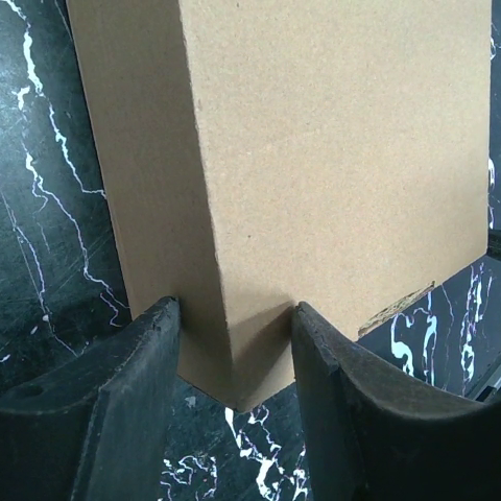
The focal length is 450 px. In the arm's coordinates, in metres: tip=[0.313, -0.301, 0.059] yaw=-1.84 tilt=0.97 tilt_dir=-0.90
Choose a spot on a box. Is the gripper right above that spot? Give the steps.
Box: at (289, 114)
Going straight down, the gripper lands at: (233, 308)
Gap right in the picture ≈ 0.010 m
Gap up in the picture ≈ 0.061 m
Picture right, in the arm's axes = (cos(yaw), sin(yaw)) = (cos(-1.84), sin(-1.84)) = (-0.266, -0.964)
Picture up, in the arm's axes = (-sin(yaw), cos(yaw)) = (0.964, -0.266)
Move = gap right * picture right + gap up * picture up = 0.010 * (-0.266, -0.964) + 0.061 * (0.964, -0.266) = (0.056, -0.026) m
Target = tip + move = (0.313, -0.301) + (0.056, -0.026) = (0.369, -0.327) m
Distance to move = sqrt(0.056^2 + (-0.026)^2) = 0.062 m
Lined up (within 0.02 m)? 0.062 >= 0.02, so no
